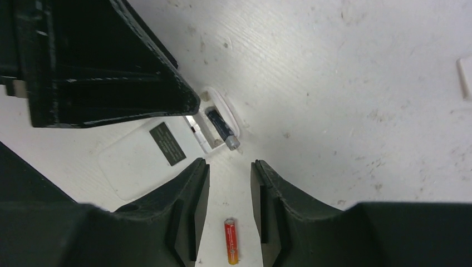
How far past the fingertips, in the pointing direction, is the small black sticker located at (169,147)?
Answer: 45 mm
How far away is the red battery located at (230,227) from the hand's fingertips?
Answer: 104 mm
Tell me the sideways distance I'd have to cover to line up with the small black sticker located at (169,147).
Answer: 53 mm to the left
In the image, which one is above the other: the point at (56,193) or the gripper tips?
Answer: the gripper tips
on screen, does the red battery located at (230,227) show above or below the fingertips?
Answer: below
